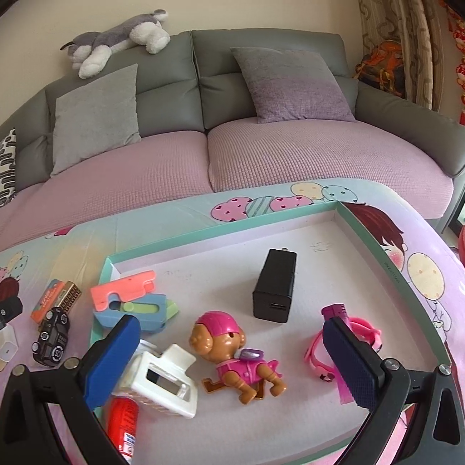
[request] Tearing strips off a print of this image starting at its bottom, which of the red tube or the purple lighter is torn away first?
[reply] the red tube
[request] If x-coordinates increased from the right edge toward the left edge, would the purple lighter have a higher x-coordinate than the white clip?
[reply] no
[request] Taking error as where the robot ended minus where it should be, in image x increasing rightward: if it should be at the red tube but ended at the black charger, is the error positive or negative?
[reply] positive
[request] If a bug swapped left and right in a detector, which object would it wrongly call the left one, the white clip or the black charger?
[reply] the black charger
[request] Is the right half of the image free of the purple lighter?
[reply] no
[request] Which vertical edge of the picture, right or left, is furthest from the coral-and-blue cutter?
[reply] right
